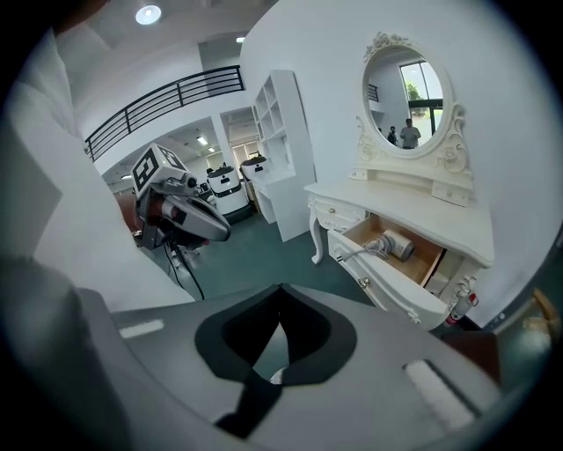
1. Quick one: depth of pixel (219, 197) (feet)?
Estimated at 7.8 ft.
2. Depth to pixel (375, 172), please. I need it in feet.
It's roughly 2.4 ft from the lens.
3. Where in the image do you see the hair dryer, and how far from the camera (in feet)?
(396, 244), 1.2 ft
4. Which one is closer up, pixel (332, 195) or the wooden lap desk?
This photo doesn't show any wooden lap desk.
